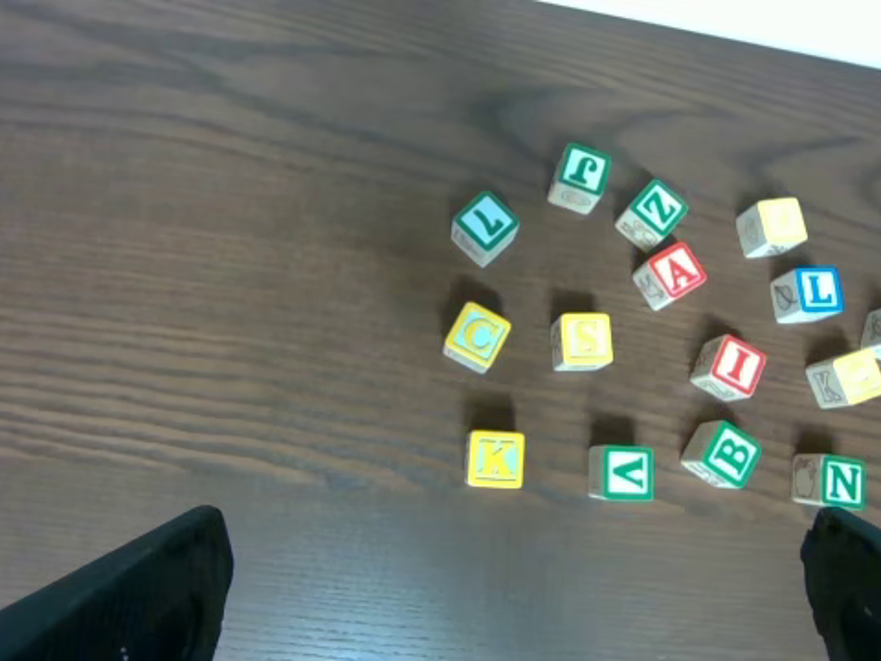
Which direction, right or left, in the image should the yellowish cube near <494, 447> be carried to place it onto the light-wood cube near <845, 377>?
right
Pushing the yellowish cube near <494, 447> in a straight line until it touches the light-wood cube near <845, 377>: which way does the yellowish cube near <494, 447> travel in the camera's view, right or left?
right
